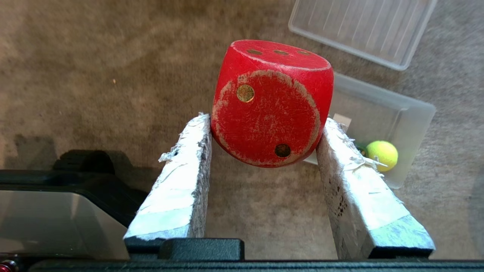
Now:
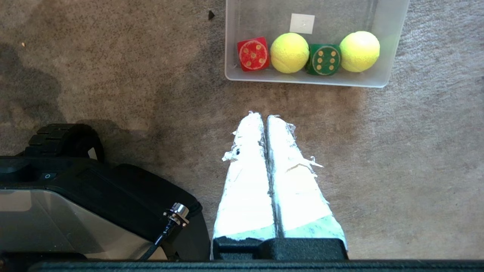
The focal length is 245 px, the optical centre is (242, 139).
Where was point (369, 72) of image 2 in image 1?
[388, 175]
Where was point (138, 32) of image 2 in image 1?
[210, 96]
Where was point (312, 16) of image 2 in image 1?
[349, 119]
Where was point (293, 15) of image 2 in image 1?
[335, 114]
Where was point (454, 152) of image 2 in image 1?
[443, 255]
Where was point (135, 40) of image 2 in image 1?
[205, 101]
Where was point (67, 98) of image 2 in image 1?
[129, 131]
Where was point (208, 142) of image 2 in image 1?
[238, 198]
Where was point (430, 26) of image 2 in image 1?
[434, 148]
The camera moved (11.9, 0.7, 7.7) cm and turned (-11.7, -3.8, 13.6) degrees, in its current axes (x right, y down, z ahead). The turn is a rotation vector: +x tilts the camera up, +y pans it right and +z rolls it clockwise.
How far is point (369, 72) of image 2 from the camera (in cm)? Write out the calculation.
Same point in image 1: (388, 175)
Lens distortion: small
With the camera's turn undone = (388, 175) rotated by (11.7, 3.8, -13.6) degrees = (410, 87)
Shift in x = 410 - 369 = 41 px
Pixels from centre = 410 - 242 = 168 px
Depth = (focal length * move right - pixels from centre * move ahead) / shift = (245 * 11.9 - 168 * 7.7) / 41 = (2915.5 - 1293.6) / 41 = 1621.9 / 41 = 39.6 cm
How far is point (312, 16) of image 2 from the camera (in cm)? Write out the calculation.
Same point in image 1: (349, 119)
Lens distortion: small
With the camera's turn undone = (349, 119) rotated by (11.7, 3.8, -13.6) degrees = (360, 37)
Shift in x = 360 - 312 = 48 px
Pixels from centre = 360 - 242 = 118 px
Depth = (focal length * move right - pixels from centre * move ahead) / shift = (245 * 11.9 - 118 * 7.7) / 48 = (2915.5 - 908.6) / 48 = 2006.9 / 48 = 41.8 cm
